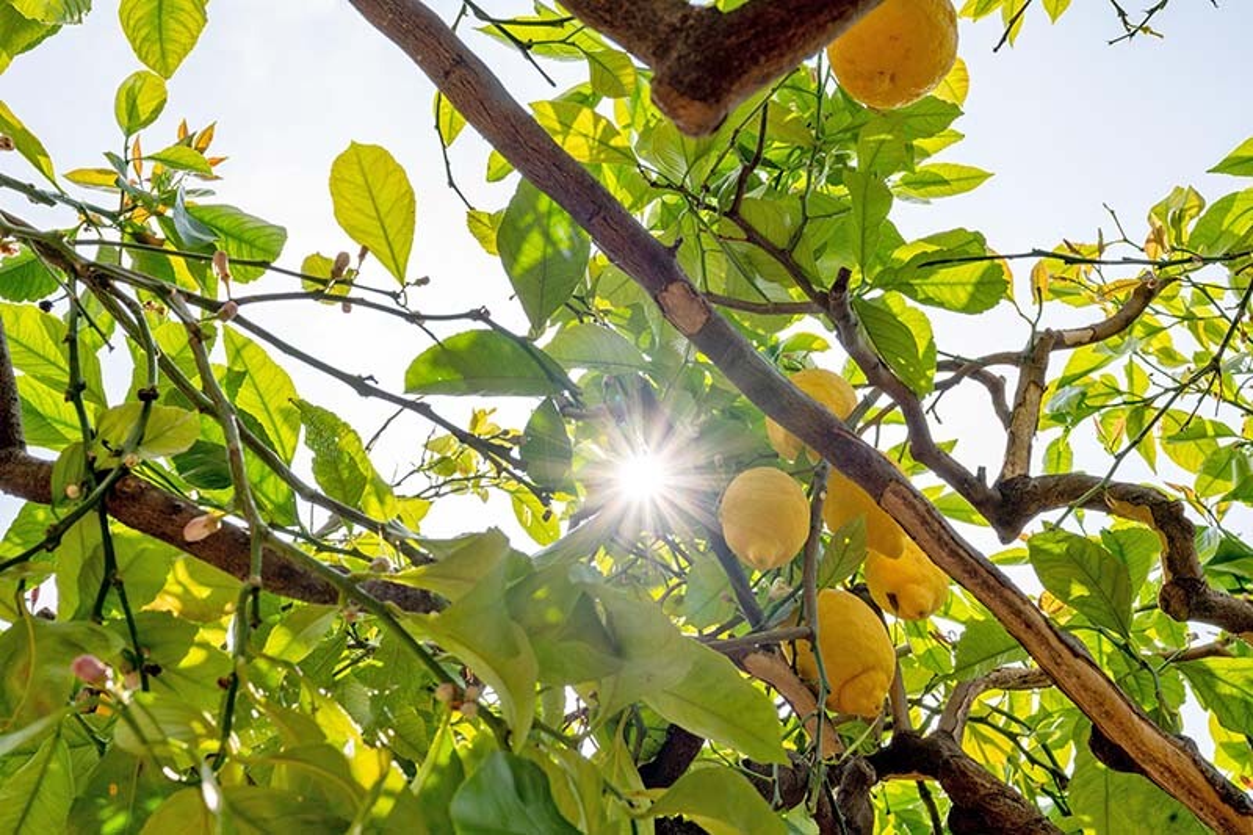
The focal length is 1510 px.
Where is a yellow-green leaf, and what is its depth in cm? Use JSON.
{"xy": [375, 204], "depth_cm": 84.5}
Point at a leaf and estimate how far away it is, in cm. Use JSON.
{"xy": [483, 367], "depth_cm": 88.5}
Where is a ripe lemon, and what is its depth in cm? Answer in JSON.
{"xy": [849, 654], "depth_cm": 91.9}
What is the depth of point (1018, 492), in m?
0.972
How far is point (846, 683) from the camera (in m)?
0.921
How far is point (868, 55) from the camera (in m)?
0.866
